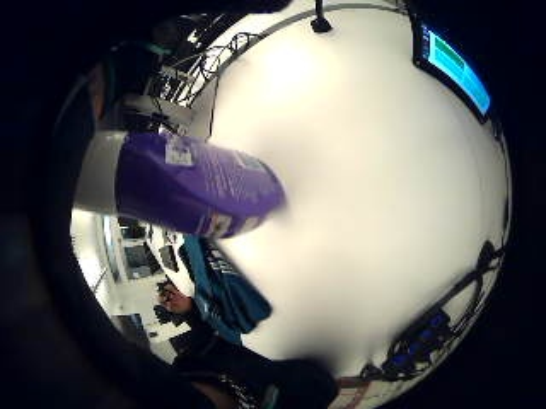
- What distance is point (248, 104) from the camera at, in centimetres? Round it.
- 18 centimetres.
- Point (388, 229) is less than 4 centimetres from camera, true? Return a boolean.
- False
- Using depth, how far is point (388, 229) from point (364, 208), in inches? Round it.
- 1 inch.
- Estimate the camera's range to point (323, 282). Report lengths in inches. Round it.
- 5 inches.
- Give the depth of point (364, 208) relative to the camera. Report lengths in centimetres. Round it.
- 10 centimetres.
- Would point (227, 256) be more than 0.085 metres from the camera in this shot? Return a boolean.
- True
